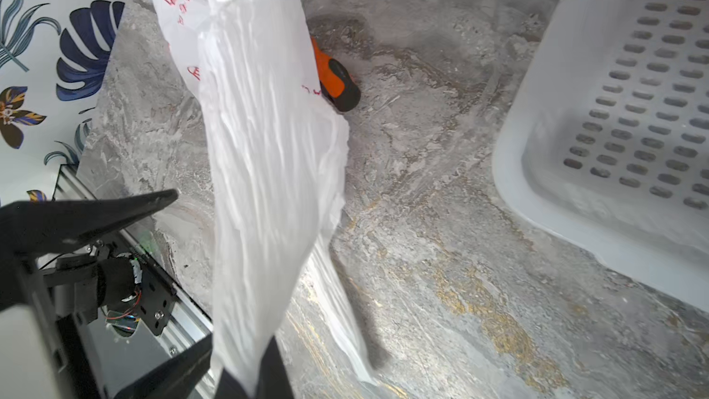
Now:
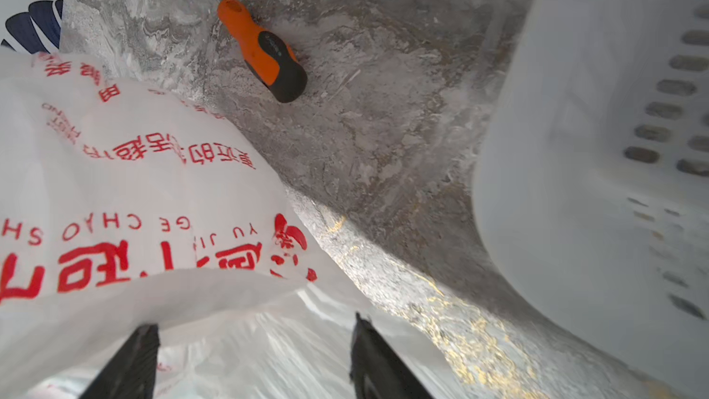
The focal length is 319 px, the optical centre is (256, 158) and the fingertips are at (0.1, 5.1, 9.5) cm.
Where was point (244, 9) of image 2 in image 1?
[314, 40]
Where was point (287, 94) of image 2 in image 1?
[346, 105]
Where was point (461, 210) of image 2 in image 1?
[464, 194]
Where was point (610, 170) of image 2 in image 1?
[557, 170]
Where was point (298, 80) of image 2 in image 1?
[355, 96]
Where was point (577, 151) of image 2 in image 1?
[538, 159]
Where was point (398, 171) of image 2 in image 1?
[422, 167]
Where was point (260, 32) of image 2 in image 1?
[329, 58]
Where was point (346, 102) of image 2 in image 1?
[387, 116]
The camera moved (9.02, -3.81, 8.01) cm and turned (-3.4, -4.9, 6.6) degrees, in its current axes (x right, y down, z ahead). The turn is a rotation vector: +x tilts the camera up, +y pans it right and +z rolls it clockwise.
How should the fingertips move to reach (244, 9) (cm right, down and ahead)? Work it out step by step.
Match in image 1: (314, 40)
Lens distortion: small
With the camera's turn undone = (314, 40) rotated by (3.4, 4.9, -6.6) degrees = (329, 8)
Disparity in x = 329 − 244 = 85 px
Pixels from centre = 329 − 256 = 73 px
Depth = (focal length × move right − pixels from centre × move ahead) ÷ disparity = (319 × 9.02 − 73 × 8.01) ÷ 85 = (2877.38 − 584.73) ÷ 85 = 2292.65 ÷ 85 = 27.0 cm
Right of the camera ≈ -1.0 cm
Down from the camera ≈ -11.8 cm
Offset = (right, down, depth) − fingertips = (-1.0, -11.8, 27.0) − (0.1, 5.1, 9.5) = (-1.1, -16.9, 17.5) cm
Between the fingers? no
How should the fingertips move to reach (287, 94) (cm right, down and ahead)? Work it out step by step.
Match in image 1: (346, 105)
Lens distortion: small
With the camera's turn undone = (346, 105) rotated by (3.4, 4.9, -6.6) degrees = (369, 72)
Disparity in x = 369 − 287 = 82 px
Pixels from centre = 369 − 256 = 113 px
Depth = (focal length × move right − pixels from centre × move ahead) ÷ disparity = (319 × 9.02 − 113 × 8.01) ÷ 82 = (2877.38 − 905.13) ÷ 82 = 1972.25 ÷ 82 = 24.1 cm
Right of the camera ≈ 2.4 cm
Down from the camera ≈ -4.6 cm
Offset = (right, down, depth) − fingertips = (2.4, -4.6, 24.1) − (0.1, 5.1, 9.5) = (2.3, -9.7, 14.6) cm
Between the fingers? no
